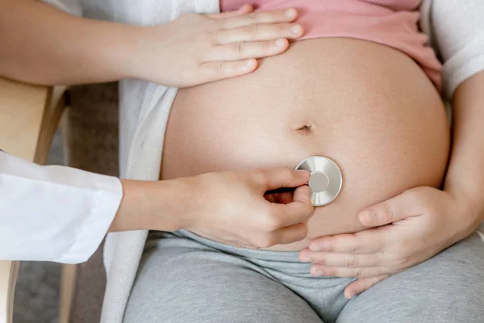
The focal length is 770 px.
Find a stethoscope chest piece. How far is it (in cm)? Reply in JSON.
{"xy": [322, 179], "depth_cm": 70.8}
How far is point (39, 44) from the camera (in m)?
0.751
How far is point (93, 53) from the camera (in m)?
0.770
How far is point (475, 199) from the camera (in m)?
0.753
